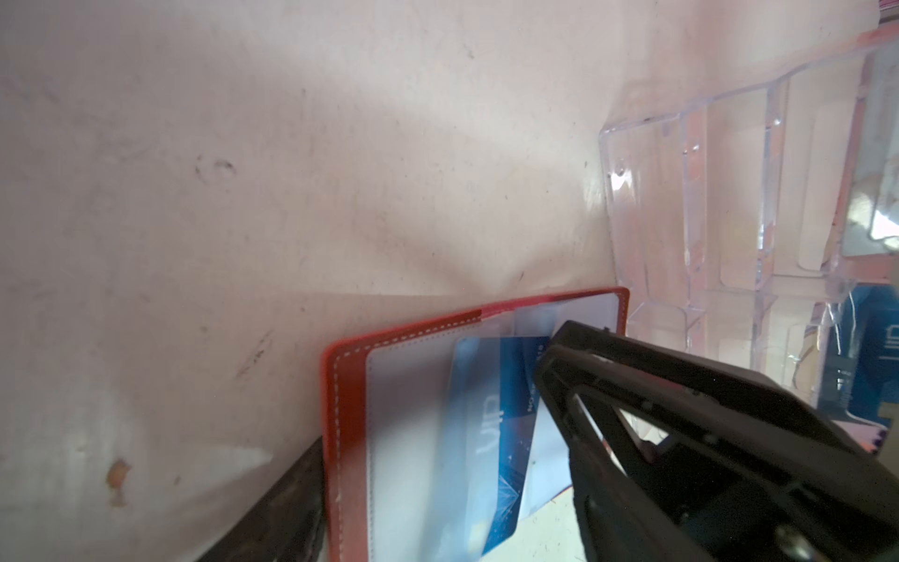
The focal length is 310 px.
How far should you strafe to line up with the wallet at pixel column 350, row 389 (cm)? Leave out the unit. Use signs: + is right.
-2.9
what's the forward distance to the wallet at pixel column 350, row 389 from the fingertips along the gripper's axis
[cm] Leave out the unit.
0.6
Where is the wallet at pixel column 350, row 389 vertically relative to where my hand is pointing, in the wrist camera image (cm)? Leave out the unit. Use signs: + is up.
2.0
